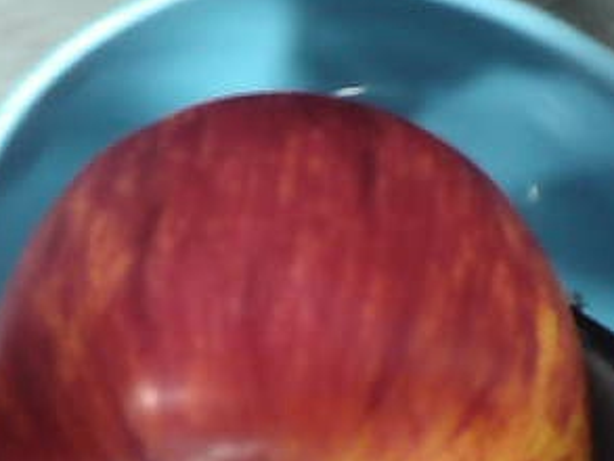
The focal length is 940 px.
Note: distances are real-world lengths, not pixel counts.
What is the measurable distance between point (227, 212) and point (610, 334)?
58 millimetres

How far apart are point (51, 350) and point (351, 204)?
3.2 centimetres

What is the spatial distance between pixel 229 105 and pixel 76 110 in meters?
0.047

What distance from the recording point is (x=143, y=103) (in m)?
0.151

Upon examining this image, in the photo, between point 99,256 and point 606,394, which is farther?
point 606,394

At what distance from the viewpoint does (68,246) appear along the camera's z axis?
0.312 feet

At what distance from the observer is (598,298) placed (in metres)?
0.164

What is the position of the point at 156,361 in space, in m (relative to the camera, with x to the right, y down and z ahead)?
(-0.014, 0.012, 0.086)

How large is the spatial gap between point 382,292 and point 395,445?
0.014 meters

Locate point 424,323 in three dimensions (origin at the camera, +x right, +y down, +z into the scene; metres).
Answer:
(0.011, 0.009, 0.089)

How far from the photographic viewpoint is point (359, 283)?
88mm

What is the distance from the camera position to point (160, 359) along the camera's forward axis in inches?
3.39

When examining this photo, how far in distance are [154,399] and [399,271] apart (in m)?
0.025

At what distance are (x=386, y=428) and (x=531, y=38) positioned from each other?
2.39 inches

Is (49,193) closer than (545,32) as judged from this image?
No

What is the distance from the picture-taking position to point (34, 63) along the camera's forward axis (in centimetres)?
19.4

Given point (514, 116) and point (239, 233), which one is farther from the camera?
point (514, 116)

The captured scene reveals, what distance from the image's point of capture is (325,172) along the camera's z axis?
0.307 feet

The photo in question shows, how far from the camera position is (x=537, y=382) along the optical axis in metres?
0.094

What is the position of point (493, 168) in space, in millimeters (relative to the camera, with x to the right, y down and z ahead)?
(34, -11, 170)

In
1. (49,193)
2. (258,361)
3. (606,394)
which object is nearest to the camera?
(258,361)

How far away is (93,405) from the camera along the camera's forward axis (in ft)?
0.286

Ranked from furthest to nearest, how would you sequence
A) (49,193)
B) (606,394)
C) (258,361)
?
(49,193) > (606,394) > (258,361)
